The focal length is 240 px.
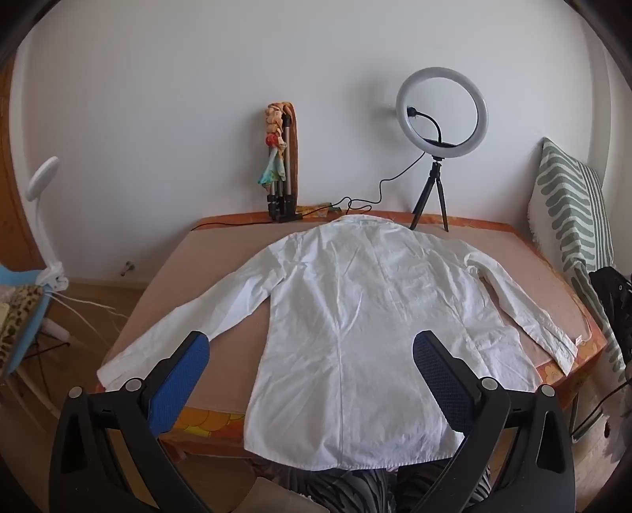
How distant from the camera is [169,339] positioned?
1.125ft

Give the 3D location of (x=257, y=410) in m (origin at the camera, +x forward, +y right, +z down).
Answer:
(0.254, -0.067, 0.186)

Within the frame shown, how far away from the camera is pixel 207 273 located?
50.4 cm

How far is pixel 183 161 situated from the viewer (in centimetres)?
64.7

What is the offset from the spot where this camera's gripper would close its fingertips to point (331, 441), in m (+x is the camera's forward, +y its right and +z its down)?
(0.093, 0.024, 0.175)

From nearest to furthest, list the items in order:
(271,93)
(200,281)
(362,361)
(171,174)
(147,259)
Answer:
(362,361) → (200,281) → (271,93) → (171,174) → (147,259)

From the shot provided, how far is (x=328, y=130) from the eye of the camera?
60.9 cm

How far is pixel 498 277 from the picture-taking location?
0.424 m

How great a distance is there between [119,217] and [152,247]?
0.203 m

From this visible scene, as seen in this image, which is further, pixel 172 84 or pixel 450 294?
pixel 172 84

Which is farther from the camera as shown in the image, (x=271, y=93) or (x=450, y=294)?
(x=271, y=93)

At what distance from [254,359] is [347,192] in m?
0.566

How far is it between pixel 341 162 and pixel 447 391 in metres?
0.685

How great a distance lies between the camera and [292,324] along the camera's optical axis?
37.4 cm

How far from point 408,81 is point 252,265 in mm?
580

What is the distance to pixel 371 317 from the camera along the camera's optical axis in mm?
383

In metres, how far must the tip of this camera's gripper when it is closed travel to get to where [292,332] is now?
0.243

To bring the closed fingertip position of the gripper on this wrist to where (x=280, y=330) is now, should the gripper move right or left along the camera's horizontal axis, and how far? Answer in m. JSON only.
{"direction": "left", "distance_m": 0.047}

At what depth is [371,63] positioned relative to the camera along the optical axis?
481 mm

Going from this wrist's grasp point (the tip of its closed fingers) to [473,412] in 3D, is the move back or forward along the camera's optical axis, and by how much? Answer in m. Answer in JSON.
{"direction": "back", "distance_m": 0.077}

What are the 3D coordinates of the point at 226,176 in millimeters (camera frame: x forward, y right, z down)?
(685, -264, -265)

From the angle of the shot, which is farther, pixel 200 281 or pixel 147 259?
pixel 147 259

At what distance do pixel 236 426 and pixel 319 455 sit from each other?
0.109m

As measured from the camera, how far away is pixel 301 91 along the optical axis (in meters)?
0.539

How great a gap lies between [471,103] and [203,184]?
90.6cm

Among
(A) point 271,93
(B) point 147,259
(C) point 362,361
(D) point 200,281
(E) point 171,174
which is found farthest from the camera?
(B) point 147,259

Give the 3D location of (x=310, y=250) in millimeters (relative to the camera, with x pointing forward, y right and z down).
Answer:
(537, -2, -24)
